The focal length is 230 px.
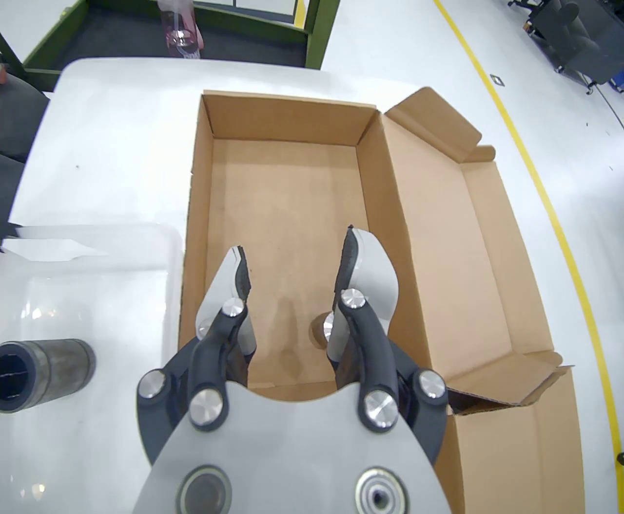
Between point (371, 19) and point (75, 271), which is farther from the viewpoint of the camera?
point (371, 19)

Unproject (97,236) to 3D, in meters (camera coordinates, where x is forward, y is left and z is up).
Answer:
(0.171, 0.154, 0.010)

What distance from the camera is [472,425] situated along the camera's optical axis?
19.9 centimetres

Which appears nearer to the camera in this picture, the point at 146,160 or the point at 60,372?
the point at 60,372

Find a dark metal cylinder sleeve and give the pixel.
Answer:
[45,370]

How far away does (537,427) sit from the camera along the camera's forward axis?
27.2cm

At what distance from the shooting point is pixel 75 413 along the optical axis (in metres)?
0.205

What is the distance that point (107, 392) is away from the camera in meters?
0.216

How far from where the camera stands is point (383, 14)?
163.5 cm

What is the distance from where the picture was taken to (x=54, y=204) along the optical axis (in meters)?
0.259

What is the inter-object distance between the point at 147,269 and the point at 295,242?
0.165 m

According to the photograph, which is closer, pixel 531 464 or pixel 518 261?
pixel 531 464

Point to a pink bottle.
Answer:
[181, 29]

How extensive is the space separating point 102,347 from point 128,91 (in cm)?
34.4

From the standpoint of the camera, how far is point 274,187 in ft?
0.996

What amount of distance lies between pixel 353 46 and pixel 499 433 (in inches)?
75.59

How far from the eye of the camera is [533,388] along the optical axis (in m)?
0.191

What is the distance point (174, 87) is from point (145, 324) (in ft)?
1.093

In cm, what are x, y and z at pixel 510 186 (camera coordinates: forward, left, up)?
(128.5, -122.3, 37.2)
